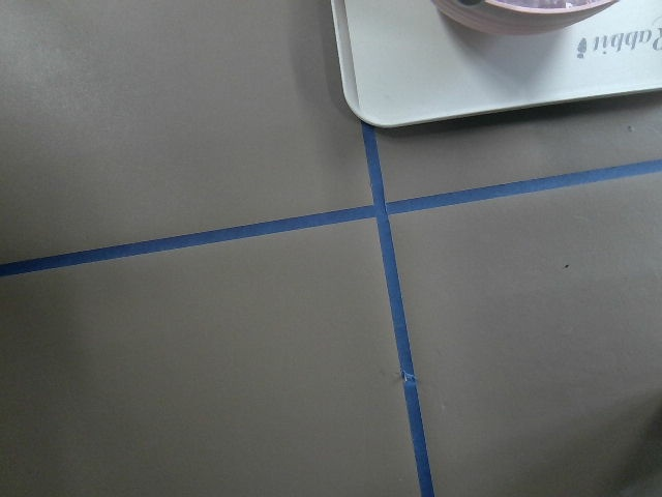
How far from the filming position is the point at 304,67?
38.8 centimetres

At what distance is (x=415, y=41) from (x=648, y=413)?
343mm

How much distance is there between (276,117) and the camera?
1.274ft

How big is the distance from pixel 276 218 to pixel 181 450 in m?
0.197

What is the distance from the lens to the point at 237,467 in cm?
37.6

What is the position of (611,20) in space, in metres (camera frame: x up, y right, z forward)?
(0.185, 0.224, 0.382)

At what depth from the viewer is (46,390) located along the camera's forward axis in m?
0.382

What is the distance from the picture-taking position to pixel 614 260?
37.7 centimetres

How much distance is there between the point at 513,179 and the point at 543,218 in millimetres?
39

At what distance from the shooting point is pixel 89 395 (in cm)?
38.1

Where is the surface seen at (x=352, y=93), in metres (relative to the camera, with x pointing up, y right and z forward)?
(0.125, 0.016, 0.382)

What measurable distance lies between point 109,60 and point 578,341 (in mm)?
439

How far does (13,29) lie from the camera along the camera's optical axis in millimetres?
398

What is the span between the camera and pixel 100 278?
15.19 inches

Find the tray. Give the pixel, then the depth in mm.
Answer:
[414,93], 381 mm
